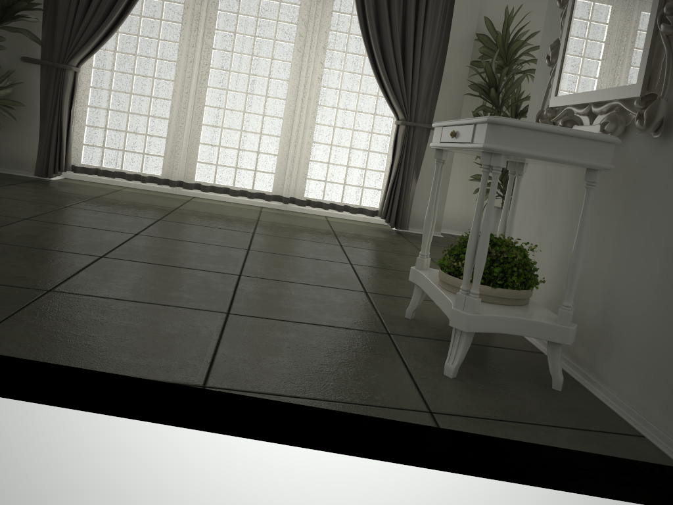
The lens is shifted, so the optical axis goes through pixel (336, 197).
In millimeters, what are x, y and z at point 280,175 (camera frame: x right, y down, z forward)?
(-483, -189, 5043)

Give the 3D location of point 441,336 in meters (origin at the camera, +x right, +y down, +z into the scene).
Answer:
(0.40, 0.53, 2.19)

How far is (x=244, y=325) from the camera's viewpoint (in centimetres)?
197

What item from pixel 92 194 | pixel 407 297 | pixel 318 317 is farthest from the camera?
pixel 92 194

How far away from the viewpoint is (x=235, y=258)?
2988mm

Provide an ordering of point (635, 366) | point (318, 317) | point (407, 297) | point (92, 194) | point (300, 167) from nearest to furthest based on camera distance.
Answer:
point (635, 366) → point (318, 317) → point (407, 297) → point (92, 194) → point (300, 167)

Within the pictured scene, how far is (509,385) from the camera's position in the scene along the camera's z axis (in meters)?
1.79

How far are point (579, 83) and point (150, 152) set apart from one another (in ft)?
11.9

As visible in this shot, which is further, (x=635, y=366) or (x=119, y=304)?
(x=119, y=304)

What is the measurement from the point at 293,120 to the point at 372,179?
859mm

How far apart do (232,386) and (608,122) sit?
5.03 ft

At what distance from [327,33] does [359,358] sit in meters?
3.60

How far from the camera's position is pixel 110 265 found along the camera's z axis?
2.45 meters

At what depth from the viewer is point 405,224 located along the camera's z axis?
16.3ft

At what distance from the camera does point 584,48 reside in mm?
2153

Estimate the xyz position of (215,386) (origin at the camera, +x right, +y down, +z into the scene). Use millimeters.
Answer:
(-305, 476, 1459)

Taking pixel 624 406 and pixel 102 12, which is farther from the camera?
pixel 102 12

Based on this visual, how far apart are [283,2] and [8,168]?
268 cm

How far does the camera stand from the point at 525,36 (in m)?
5.43

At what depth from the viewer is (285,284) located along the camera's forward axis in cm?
261

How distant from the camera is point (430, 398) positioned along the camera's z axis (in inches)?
63.1

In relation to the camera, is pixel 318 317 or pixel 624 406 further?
pixel 318 317

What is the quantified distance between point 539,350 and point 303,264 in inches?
51.6
